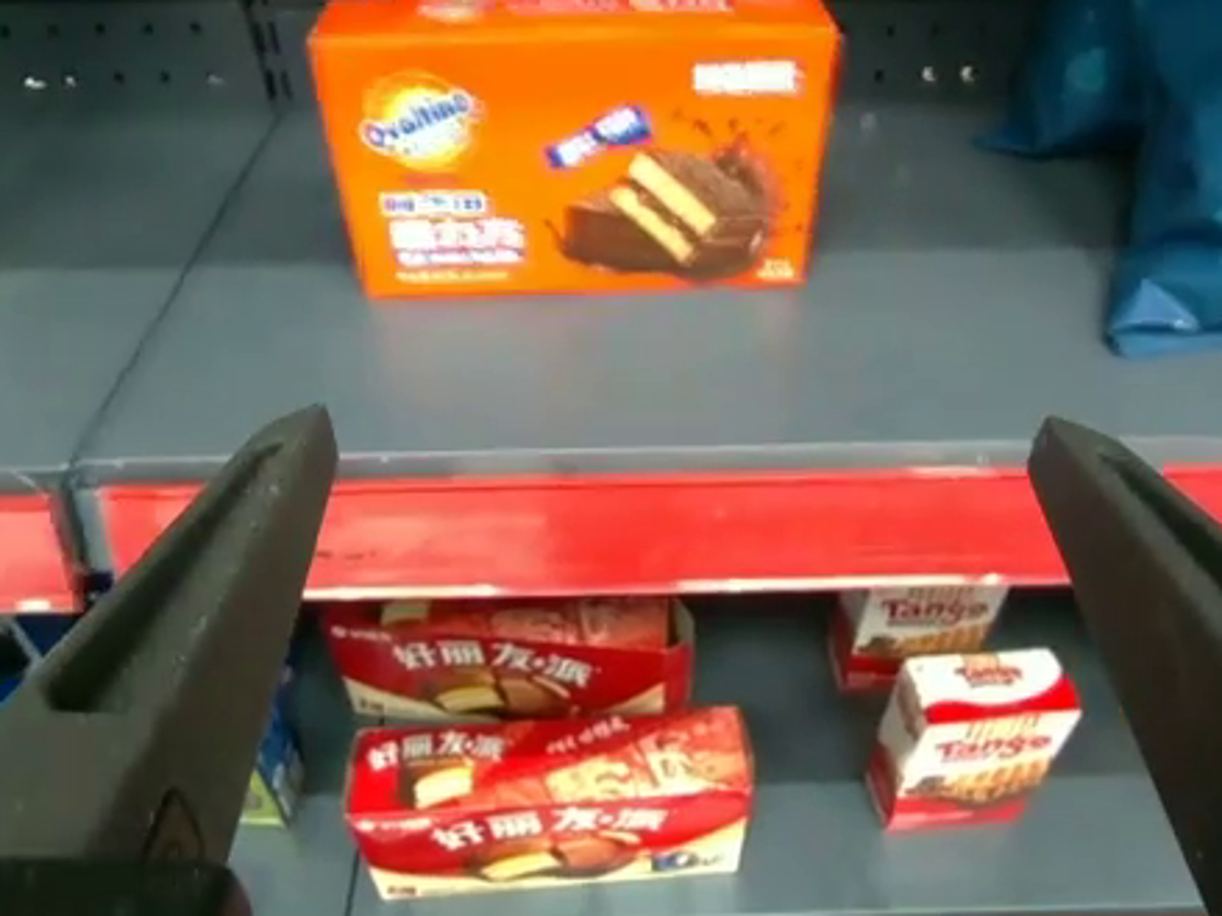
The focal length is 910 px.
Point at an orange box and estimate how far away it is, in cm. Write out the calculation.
Location: (577, 137)
Endpoints: (332, 149), (824, 137)
Size in the image = sqrt((824 - 332)**2 + (149 - 137)**2) = 492 px
Real size ~ 17.9 cm
Depth = focal length * real size / size in the image = 910 * 17.9 / 492 = 33.1 cm
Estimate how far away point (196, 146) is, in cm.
47.5
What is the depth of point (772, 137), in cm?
33.1
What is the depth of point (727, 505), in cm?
30.1
